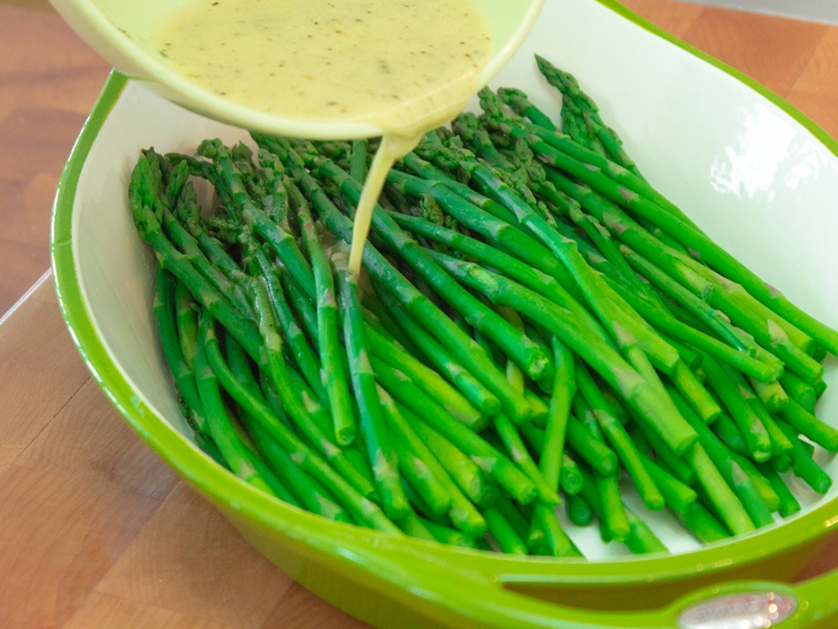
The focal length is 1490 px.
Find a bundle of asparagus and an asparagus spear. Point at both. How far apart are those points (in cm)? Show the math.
Bundle of asparagus: pixel (478, 337), depth ≈ 48.2 cm
Asparagus spear: pixel (370, 395), depth ≈ 44.9 cm
Gap in the image plane ≈ 3.6 cm
Depth gap = 48.2 − 44.9 = 3.3 cm
Total distance = √(gap in the image plane² + depth gap²) = √(3.6² + 3.3²) = 4.9 cm
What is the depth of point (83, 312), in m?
0.444
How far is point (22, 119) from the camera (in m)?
0.633
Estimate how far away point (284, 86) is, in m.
0.443
